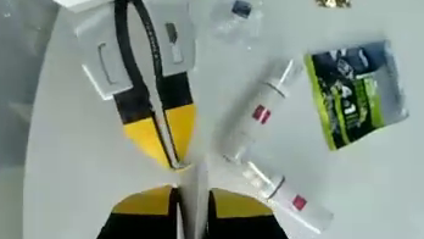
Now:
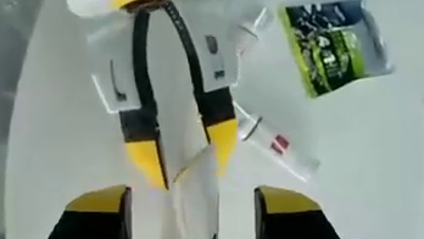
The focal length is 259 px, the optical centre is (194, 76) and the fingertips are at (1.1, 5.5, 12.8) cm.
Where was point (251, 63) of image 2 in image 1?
[277, 124]
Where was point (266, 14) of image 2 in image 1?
[293, 66]
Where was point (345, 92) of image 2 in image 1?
[362, 142]
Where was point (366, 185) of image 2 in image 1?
[372, 229]
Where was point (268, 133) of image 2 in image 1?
[289, 193]
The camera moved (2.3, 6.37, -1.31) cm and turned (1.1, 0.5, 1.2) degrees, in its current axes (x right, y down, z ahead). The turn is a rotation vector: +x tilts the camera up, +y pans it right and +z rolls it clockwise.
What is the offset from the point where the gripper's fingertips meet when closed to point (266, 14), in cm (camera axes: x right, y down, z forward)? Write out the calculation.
Same point in image 1: (293, 66)
Lens distortion: small
Without the rotation = (293, 66) rotated by (-1.1, -0.5, -1.2) degrees = (290, 69)
Parallax in y = 69 − 14 = 55 px
Pixels from centre = 69 − 76 = -7 px
Depth = (focal length × move down − pixels from centre × move ahead) ÷ parallax = (259 × 6.37 − (-7) × (-1.31)) ÷ 55 = (1649.83 − 9.17) ÷ 55 = 1640.66 ÷ 55 = 29.8 cm
Right of the camera ≈ 8.7 cm
Down from the camera ≈ -7.6 cm
From the fingertips = (right, down, depth) − fingertips = (8.7, -7.6, 29.8) − (1.1, 5.5, 12.8) = (7.6, -13.1, 17.0) cm
Between the fingers? no
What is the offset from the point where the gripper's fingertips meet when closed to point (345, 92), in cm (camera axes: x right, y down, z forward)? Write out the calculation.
Same point in image 1: (362, 142)
Lens distortion: too large to triangulate
Depth by eye ≈ 27.7 cm
Right of the camera ≈ 18.5 cm
Down from the camera ≈ 1.9 cm
From the fingertips = (right, down, depth) − fingertips = (18.5, 1.9, 27.7) − (1.1, 5.5, 12.8) = (17.4, -3.6, 14.9) cm
Between the fingers? no
